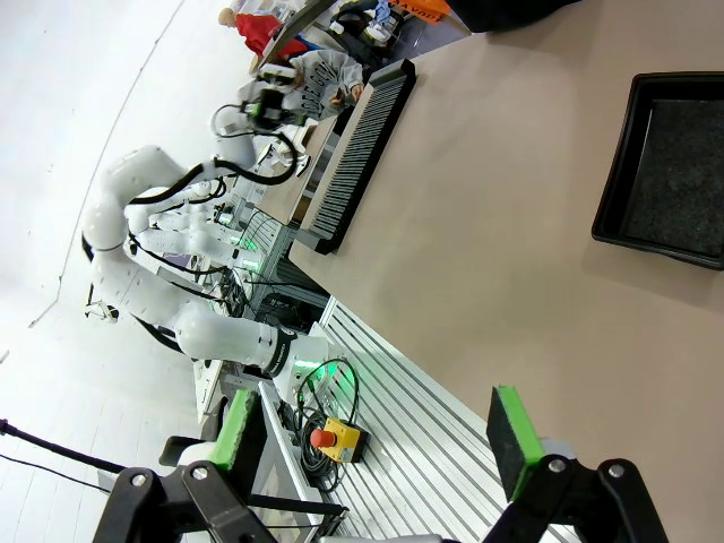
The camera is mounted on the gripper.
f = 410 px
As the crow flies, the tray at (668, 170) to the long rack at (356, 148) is 73.9 centimetres.
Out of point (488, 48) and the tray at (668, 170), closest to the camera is the tray at (668, 170).
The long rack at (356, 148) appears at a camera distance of 93.0 centimetres.
